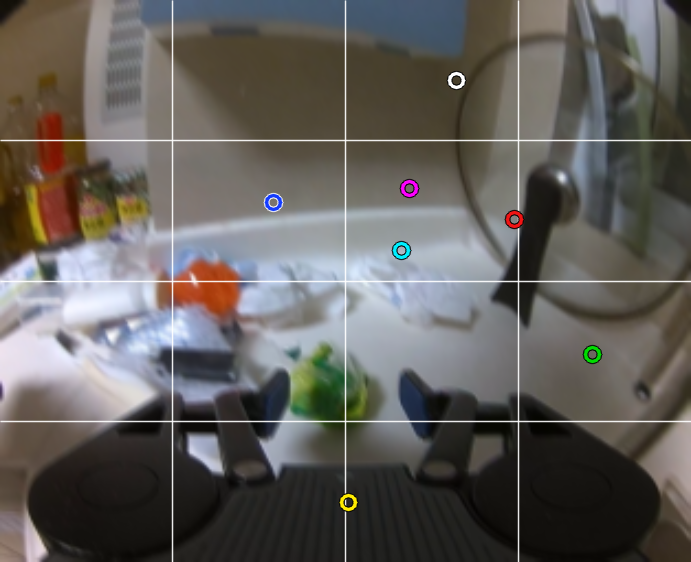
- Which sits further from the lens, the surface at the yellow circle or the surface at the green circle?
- The surface at the green circle, I'd say.
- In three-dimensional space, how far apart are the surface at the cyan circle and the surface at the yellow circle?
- It's about 0.41 m.
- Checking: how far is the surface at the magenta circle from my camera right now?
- Depth: 0.41 m.
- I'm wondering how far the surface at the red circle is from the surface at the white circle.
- Around 0.21 m, point to point.
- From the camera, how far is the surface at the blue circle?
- Approximately 0.34 m.
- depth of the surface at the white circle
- Around 0.33 m.
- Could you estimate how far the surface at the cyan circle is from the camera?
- Roughly 0.44 m from the viewpoint.
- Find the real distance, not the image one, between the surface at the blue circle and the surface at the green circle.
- Roughly 0.40 m.
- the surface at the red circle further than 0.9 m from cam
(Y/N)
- N
